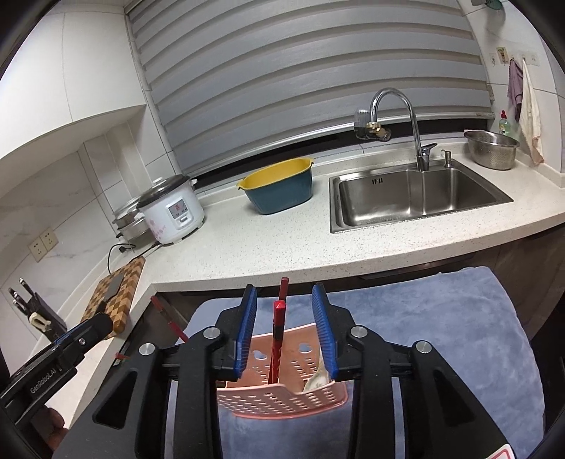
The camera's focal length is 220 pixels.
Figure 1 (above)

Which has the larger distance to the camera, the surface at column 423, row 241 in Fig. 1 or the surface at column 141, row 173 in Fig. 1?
the surface at column 141, row 173 in Fig. 1
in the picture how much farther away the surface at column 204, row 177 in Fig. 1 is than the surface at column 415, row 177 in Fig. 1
37.9 cm
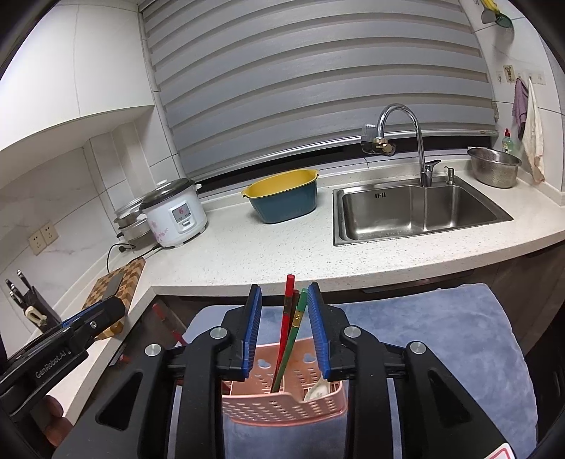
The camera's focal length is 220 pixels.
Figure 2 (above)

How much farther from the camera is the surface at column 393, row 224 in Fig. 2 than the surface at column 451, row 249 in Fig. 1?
48.7 cm
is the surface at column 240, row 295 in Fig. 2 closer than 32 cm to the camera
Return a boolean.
false
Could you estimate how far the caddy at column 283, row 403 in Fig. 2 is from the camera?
18.3 cm
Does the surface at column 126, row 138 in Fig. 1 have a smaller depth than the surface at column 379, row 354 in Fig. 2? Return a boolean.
false
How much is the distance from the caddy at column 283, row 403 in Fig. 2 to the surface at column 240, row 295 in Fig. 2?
35.3 cm
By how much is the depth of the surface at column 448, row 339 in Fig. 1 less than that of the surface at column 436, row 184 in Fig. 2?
47.6 cm
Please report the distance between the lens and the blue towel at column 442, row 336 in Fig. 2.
27.6 cm
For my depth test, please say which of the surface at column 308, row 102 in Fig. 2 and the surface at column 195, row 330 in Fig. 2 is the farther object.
the surface at column 308, row 102 in Fig. 2
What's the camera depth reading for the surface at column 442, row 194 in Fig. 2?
70.6 cm
